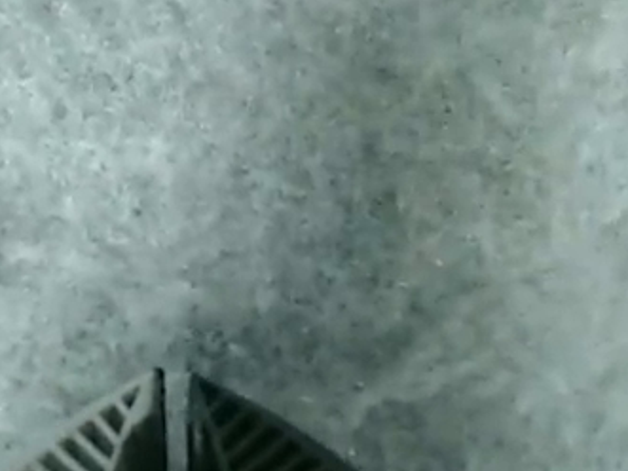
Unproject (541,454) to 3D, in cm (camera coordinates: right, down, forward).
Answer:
(4.5, 4.4, 18.0)

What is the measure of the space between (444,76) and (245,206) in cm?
5.0

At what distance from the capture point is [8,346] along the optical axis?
14.8 centimetres

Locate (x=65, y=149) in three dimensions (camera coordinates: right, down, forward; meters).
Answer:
(-0.045, -0.016, 0.152)

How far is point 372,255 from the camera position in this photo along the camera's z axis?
17.0 centimetres

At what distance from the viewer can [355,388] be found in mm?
167

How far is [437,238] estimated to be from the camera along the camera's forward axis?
175mm

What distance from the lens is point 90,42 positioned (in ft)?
0.51

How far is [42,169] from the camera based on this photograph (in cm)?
15.1

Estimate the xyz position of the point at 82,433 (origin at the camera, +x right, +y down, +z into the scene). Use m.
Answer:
(-0.030, 0.026, 0.111)

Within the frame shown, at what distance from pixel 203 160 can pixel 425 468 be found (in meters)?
0.07

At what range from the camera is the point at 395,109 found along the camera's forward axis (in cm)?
17.4

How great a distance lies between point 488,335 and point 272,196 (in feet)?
0.17

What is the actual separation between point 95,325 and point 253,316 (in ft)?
0.10

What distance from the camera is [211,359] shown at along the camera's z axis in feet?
0.52

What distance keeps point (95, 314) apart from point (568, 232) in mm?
97

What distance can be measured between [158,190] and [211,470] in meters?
0.06

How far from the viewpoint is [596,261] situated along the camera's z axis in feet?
0.61
